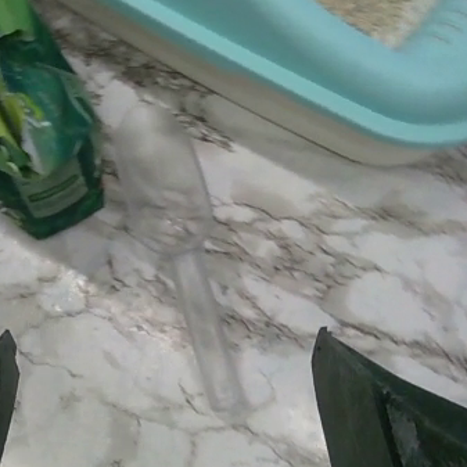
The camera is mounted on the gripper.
Suppose the translucent white scoop @ 160,169 gets flicked horizontally so it leaves the picture as soon as possible. Does it go left or right? Answer in JSON. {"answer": "left"}
Does dragging the translucent white scoop @ 160,169 rightward take it away from the middle of the image? Answer in JSON. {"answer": "no"}
